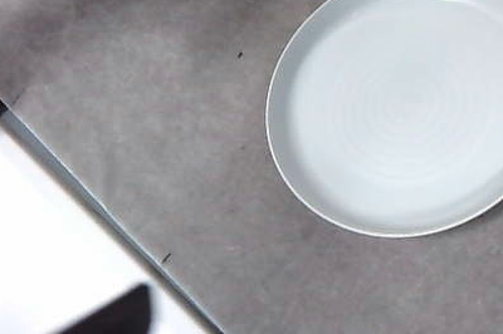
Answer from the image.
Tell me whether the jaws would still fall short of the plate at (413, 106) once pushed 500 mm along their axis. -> No
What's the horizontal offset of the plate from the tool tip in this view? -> Right 50 mm
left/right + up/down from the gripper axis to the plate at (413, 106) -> Right 50 mm, down 26 mm
